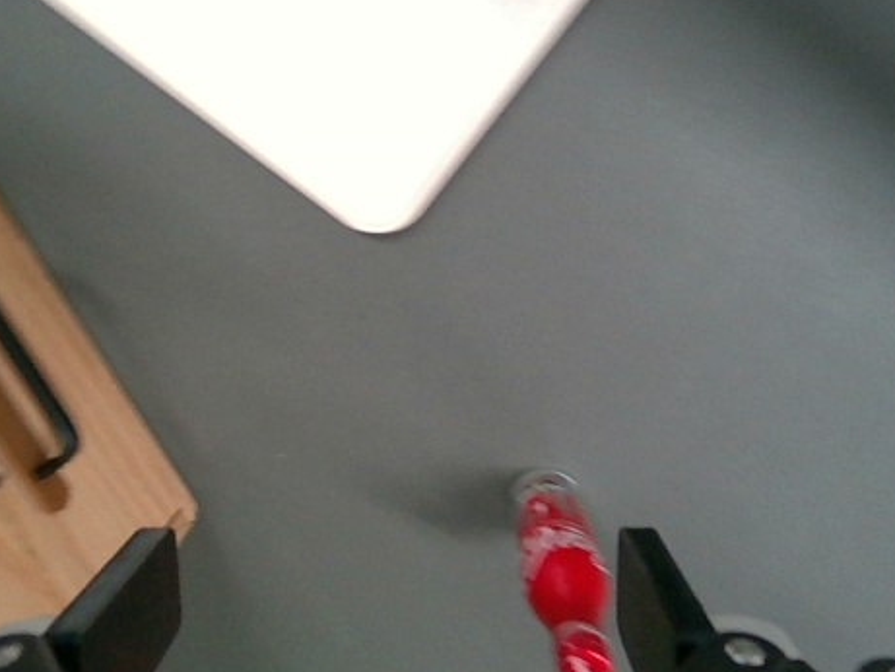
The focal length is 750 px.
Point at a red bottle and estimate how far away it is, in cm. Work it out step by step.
Pixel: (562, 573)
Edges: (526, 598), (605, 566)
Apparent size = √((605 - 526)² + (598 - 566)²) = 85 px
Actual size ≈ 5.2 cm
Depth = focal length × actual size / apparent size = 750 × 5.2 / 85 = 45.9 cm
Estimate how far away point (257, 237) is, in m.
0.534
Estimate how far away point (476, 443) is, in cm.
56.5
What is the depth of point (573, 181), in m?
0.524
